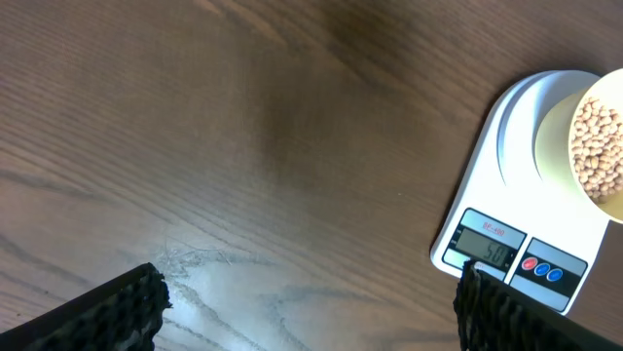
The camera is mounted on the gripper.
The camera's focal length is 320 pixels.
Prompt: how far the scale @ (516, 227) from gripper fingers
Response: About 0.266 m.

Prompt: Where is the bowl @ (557, 130) left-right relative to the gripper fingers, and how far?
Response: Estimate: 0.189 m to the right.

Prompt: Quick sanity check: is the display @ (483, 248) closer than 0.6 m to the end effector tips?
Response: yep

Prompt: tcp to the bowl @ (557, 130) along the approach axis, how far
Response: About 0.163 m along the axis.

